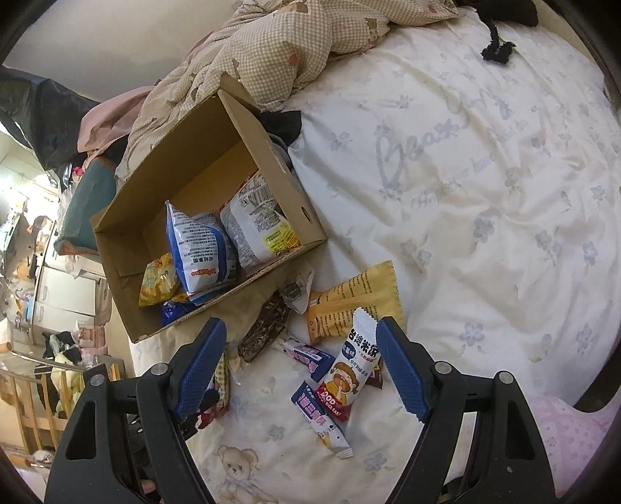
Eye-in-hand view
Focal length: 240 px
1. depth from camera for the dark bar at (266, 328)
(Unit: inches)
9.7 inches
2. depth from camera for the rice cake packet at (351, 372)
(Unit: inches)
6.9 inches
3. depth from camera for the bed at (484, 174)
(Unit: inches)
6.6 inches
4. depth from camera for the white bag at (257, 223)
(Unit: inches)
9.7 inches
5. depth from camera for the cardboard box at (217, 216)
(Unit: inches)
11.8 inches
